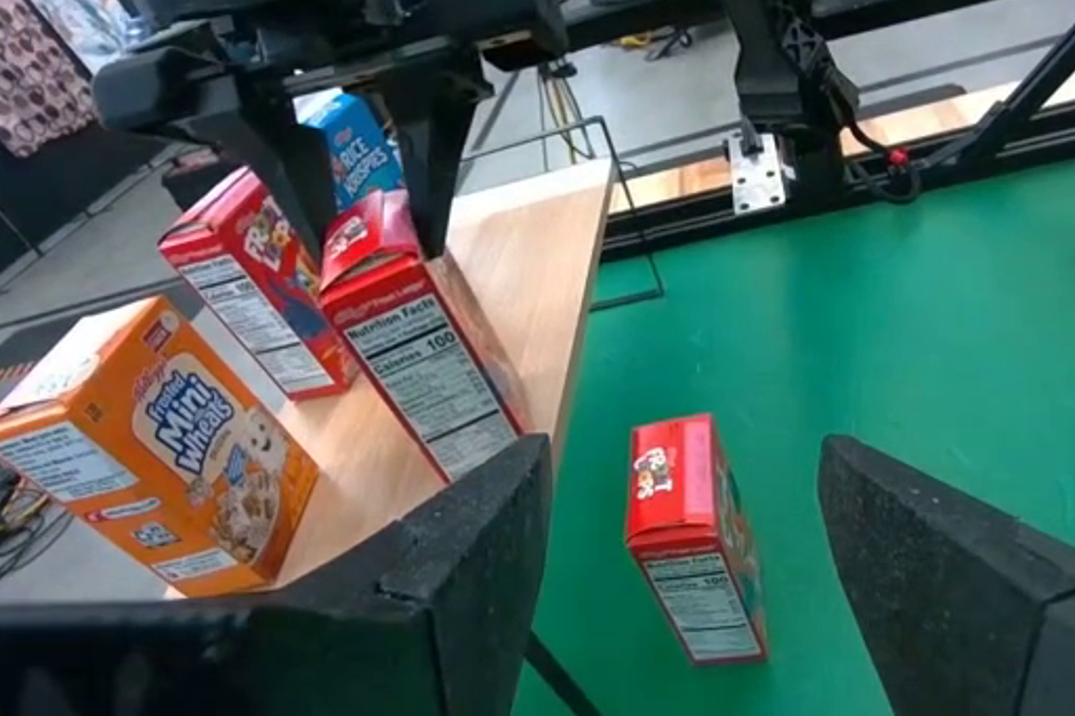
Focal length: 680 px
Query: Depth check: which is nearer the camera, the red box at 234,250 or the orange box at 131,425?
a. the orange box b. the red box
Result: a
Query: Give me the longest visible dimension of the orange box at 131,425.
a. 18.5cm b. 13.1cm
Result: b
